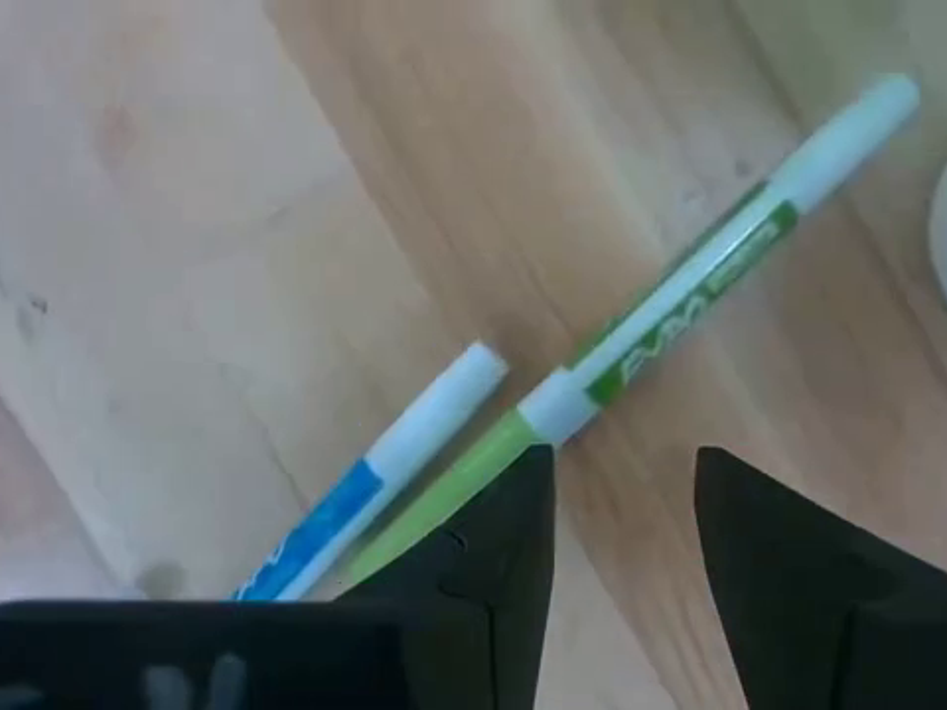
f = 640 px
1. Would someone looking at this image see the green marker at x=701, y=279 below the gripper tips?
no
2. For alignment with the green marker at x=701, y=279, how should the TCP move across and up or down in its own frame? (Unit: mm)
14mm right / 29mm up
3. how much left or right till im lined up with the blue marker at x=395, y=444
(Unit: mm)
42mm left
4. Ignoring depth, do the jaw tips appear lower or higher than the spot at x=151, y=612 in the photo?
higher
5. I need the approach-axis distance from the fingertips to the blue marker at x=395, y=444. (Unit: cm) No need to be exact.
1cm
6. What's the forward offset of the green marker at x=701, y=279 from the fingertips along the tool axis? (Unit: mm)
17mm
